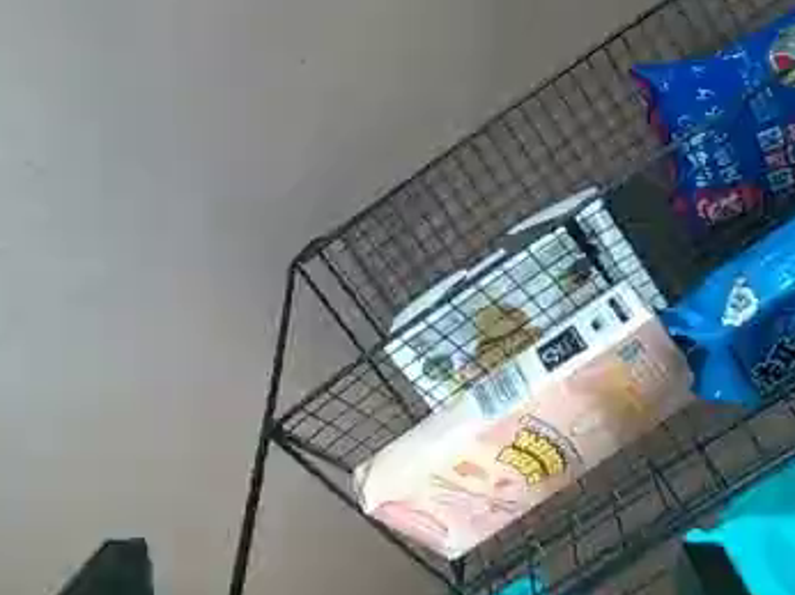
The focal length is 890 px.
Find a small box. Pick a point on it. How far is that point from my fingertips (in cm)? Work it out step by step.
Where the fingertips would meet: pixel (420, 550), depth ≈ 15.6 cm
Small box: pixel (600, 377), depth ≈ 38.5 cm
Forward = object depth − fingertip depth = 38.5 − 15.6 = 22.9 cm
Right of the fingertips ≈ 6.5 cm
Down from the fingertips ≈ 0.6 cm
Distance = √(forward² + right² + down²) = √(22.9² + 6.5² + 0.6²) = 23.8 cm
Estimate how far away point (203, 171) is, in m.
0.578
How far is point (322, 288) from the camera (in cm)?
58.6
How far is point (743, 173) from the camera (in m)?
0.513
